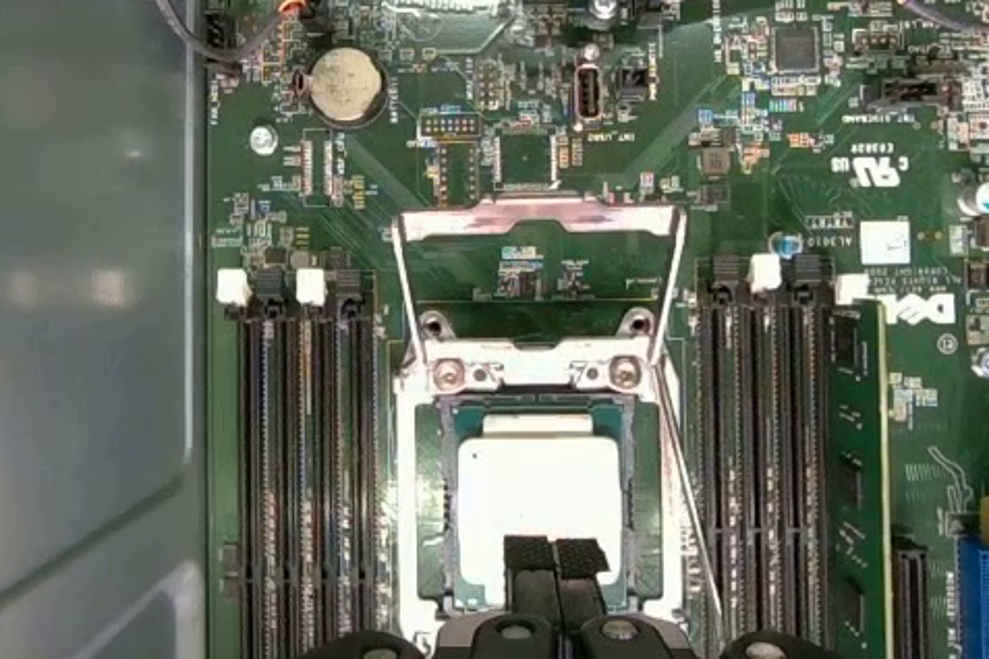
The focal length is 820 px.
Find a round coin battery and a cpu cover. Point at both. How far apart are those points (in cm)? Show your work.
Round coin battery: at (347, 88), depth ~ 22.1 cm
Cpu cover: at (538, 490), depth ~ 21.2 cm
Offset in the image plane ~ 11.7 cm
Depth offset = 22.1 - 21.2 = 0.9 cm
Total distance = sqrt(offset in the image plane**2 + depth offset**2) = sqrt(11.7**2 + 0.9**2) = 11.7 cm
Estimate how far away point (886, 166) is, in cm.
22.0
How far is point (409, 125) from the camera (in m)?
0.226
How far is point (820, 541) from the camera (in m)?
0.215
